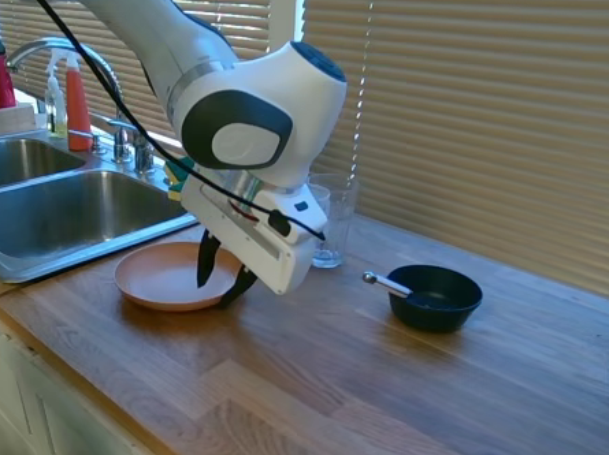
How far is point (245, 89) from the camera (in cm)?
48.8
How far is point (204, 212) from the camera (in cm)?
68.7
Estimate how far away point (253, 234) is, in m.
0.647
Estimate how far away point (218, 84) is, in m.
0.485
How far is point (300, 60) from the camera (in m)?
0.502
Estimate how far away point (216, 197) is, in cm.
66.8
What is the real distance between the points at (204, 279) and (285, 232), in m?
0.193
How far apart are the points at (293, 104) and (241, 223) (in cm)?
17.4
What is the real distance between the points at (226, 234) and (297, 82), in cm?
21.8
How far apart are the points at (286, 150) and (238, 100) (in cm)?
8.7
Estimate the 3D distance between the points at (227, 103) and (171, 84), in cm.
7.6
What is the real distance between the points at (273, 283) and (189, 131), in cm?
22.0
